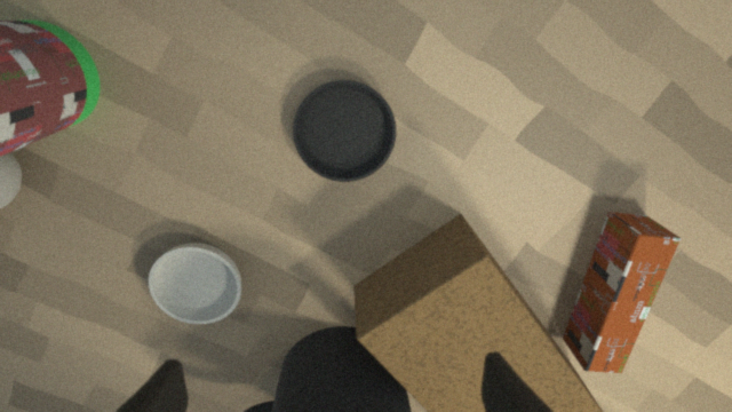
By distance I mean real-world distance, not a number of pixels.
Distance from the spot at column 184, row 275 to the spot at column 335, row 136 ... 139 millimetres
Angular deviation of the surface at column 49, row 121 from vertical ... 0°
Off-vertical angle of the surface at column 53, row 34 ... 0°
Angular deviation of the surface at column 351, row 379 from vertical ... 1°
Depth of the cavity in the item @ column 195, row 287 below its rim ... 10 millimetres
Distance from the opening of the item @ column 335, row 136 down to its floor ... 7 millimetres
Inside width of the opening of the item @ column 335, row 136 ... 57 millimetres
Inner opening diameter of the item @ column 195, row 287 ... 54 millimetres
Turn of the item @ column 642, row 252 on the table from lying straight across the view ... 83°
